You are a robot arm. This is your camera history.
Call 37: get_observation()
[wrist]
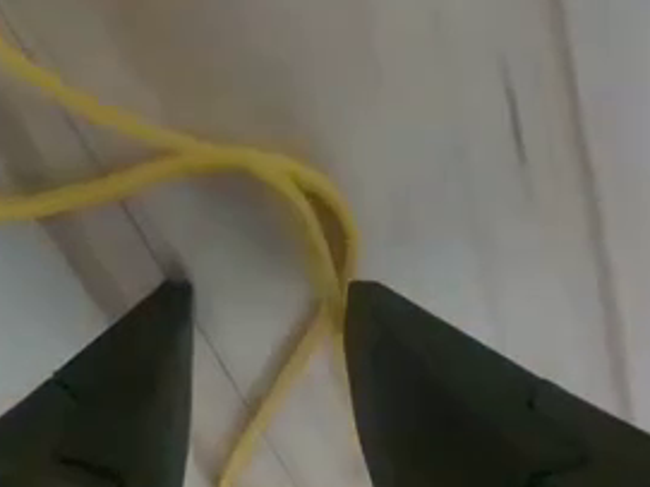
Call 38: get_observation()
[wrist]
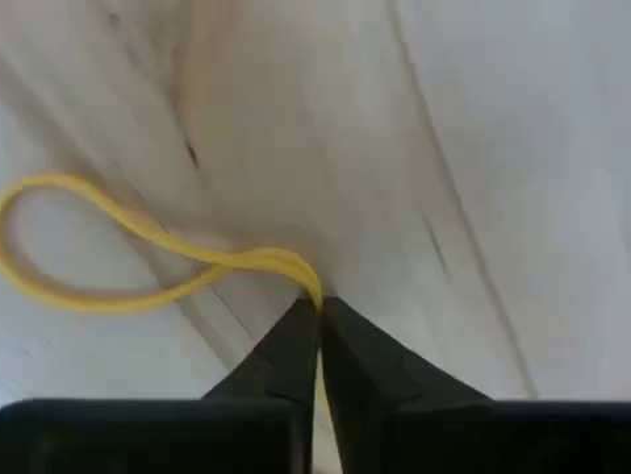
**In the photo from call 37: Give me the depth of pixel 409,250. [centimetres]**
11.6 centimetres

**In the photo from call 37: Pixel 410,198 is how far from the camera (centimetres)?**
11.1 centimetres

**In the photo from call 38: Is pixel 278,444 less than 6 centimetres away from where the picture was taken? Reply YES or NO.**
YES

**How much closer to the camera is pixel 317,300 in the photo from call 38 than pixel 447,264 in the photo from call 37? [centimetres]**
2.1 centimetres

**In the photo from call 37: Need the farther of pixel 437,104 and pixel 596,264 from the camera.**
pixel 596,264

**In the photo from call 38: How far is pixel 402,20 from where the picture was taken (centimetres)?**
7.9 centimetres

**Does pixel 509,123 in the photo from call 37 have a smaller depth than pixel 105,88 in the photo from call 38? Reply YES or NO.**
NO

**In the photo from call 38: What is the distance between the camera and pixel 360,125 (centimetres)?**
8.6 centimetres

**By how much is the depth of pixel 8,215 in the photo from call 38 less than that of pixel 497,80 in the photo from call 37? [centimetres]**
2.4 centimetres

